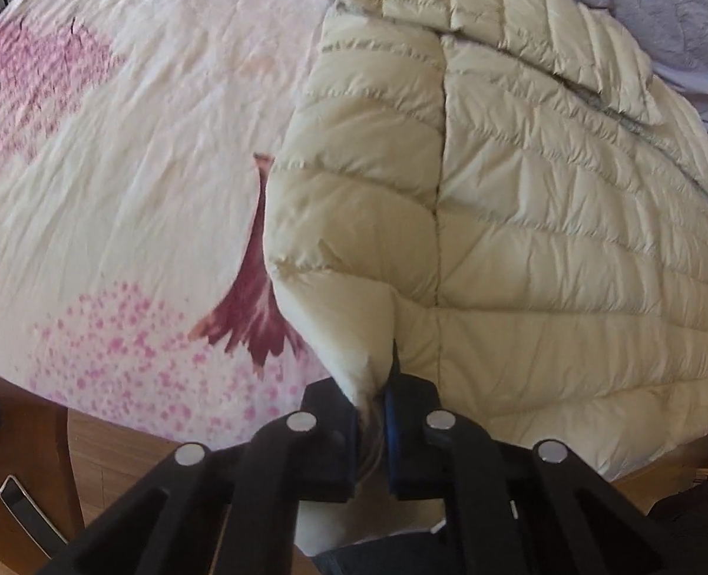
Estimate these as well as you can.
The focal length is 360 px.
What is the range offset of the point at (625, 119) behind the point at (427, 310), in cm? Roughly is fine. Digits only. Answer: 8
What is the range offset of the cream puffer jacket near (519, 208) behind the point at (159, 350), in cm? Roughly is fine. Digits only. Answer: 3
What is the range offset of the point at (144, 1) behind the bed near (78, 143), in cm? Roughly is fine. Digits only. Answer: 3
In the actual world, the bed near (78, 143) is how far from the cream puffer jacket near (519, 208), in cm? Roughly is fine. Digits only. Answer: 24
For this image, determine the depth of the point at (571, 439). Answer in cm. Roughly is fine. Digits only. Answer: 14
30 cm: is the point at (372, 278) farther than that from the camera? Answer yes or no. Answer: no
